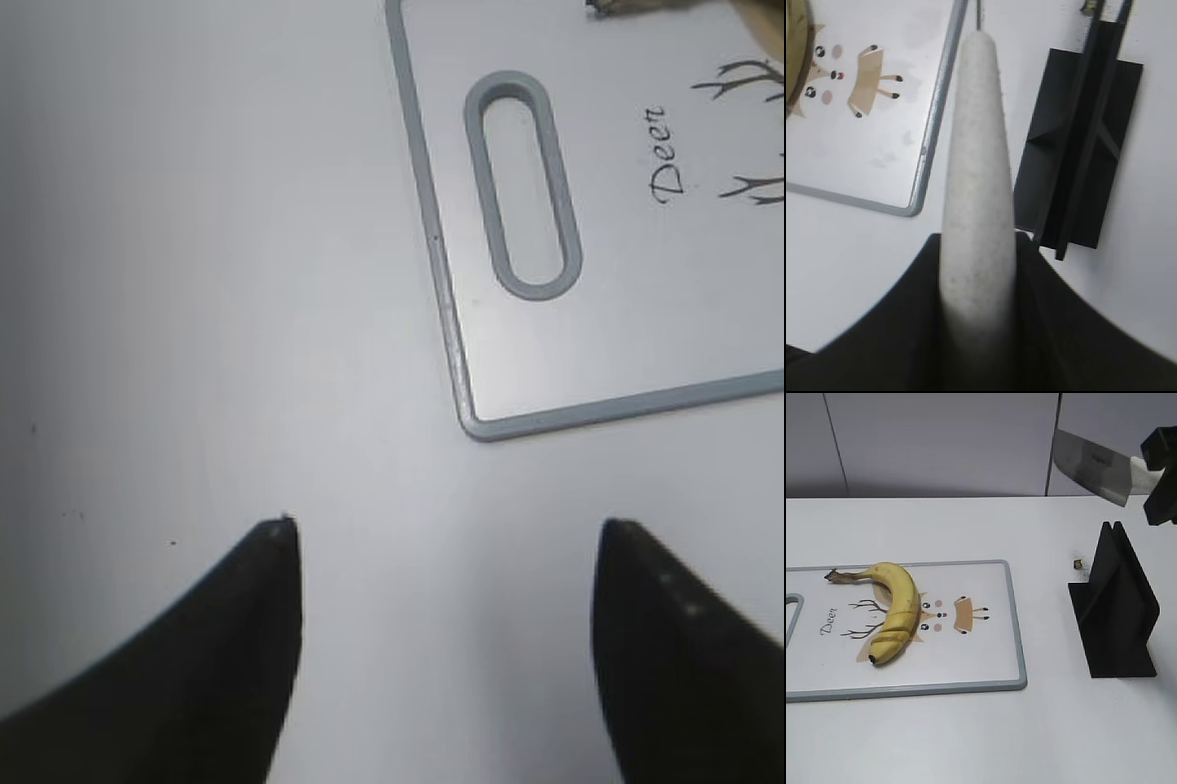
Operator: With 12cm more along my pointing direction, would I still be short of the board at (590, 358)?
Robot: yep
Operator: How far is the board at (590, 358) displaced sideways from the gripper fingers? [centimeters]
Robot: right: 6.6cm
